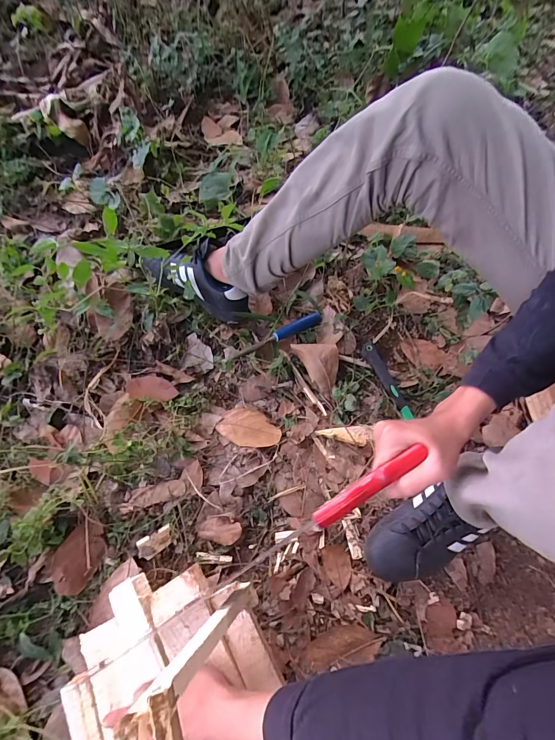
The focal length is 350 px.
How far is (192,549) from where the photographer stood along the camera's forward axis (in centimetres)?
55.2

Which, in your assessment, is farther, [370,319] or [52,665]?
[370,319]

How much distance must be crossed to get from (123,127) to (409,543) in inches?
46.78

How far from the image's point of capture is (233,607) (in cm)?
37.3

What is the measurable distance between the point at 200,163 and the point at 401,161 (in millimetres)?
743

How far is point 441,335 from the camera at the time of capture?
28.09 inches

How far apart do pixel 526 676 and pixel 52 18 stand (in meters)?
2.107

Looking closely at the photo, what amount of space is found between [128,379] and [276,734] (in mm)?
565

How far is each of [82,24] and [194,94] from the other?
3.009ft

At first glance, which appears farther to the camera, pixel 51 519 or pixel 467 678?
pixel 51 519

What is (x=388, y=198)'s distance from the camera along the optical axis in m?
0.460

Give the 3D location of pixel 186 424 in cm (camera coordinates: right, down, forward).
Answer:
(-16.4, 9.8, 62.7)

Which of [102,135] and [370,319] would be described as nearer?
[370,319]

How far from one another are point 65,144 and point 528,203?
1273mm

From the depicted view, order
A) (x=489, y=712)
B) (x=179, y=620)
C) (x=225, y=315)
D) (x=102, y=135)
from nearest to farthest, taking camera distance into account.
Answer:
(x=489, y=712), (x=179, y=620), (x=225, y=315), (x=102, y=135)

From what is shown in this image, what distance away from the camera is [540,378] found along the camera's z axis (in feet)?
1.226

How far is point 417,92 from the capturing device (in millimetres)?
380

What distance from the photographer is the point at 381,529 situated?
1.771 feet

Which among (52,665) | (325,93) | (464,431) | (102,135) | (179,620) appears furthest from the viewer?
(102,135)

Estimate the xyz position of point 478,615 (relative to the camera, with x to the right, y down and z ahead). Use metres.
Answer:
(0.300, 0.365, 0.515)

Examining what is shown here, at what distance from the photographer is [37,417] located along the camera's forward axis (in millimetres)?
647

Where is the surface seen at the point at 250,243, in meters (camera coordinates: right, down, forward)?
(-0.047, -0.218, 0.597)

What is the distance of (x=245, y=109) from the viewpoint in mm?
1040
